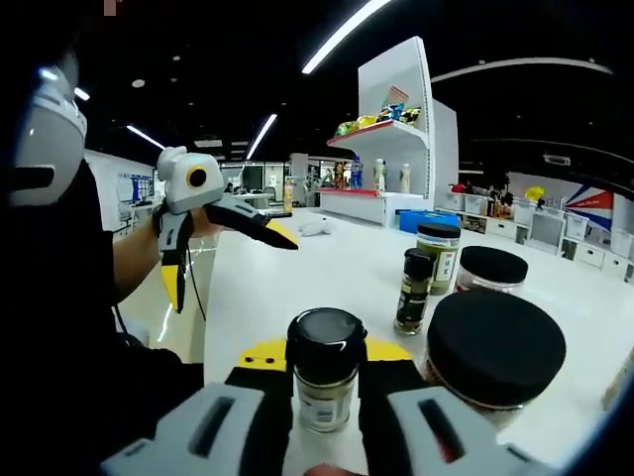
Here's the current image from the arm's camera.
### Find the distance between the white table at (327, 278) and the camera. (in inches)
16.7 in

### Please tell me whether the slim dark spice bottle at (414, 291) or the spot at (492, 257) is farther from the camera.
the slim dark spice bottle at (414, 291)

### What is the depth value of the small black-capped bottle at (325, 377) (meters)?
0.088 m

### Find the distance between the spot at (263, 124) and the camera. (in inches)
176.8 in

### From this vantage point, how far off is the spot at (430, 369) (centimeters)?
8.0 cm

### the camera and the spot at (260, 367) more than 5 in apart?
no

